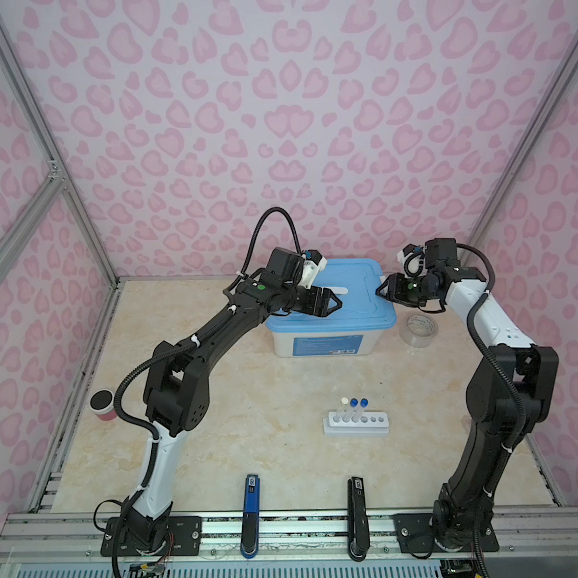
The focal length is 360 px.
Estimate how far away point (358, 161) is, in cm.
96.3
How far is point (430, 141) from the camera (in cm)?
92.4
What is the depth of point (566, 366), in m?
0.84
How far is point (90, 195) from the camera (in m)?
1.02
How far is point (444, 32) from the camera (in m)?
0.75
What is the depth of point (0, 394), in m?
0.77
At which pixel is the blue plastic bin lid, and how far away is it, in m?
(355, 282), 0.966 m
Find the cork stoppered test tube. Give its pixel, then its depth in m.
(344, 401), 0.769 m
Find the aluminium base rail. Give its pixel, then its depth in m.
(530, 541), 0.742 m
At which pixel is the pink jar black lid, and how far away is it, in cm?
(101, 403), 88.5 cm
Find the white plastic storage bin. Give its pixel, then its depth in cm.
(287, 344), 96.9 cm
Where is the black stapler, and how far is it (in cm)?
(358, 533), 69.8 cm
